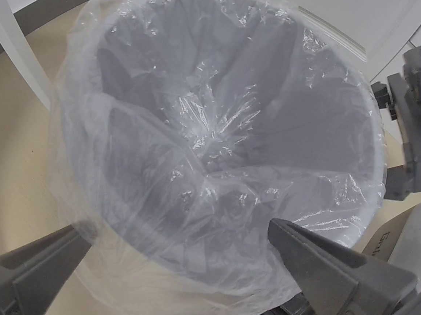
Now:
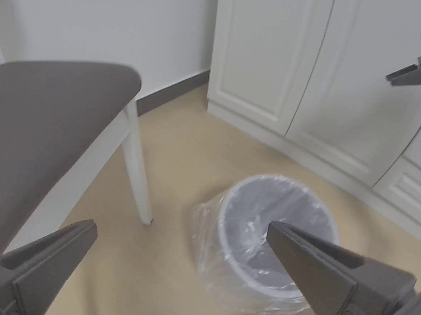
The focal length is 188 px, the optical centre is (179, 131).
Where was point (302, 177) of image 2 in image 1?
hidden
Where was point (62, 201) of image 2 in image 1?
out of view
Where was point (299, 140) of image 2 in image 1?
hidden
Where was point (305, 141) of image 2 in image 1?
hidden
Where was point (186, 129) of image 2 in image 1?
hidden
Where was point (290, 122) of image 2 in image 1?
out of view
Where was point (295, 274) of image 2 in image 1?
on the gripper
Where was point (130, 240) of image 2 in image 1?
[41, 146]
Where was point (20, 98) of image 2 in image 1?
out of view
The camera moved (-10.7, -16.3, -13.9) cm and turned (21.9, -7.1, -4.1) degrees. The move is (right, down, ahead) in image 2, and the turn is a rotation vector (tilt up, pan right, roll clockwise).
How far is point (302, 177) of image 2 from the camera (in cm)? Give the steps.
Match in image 1: hidden, so can't triangulate
Estimated depth ≈ 64.5 cm
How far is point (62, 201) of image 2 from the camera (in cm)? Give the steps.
Match in image 1: out of view, so can't triangulate
Estimated depth ≈ 15.7 cm
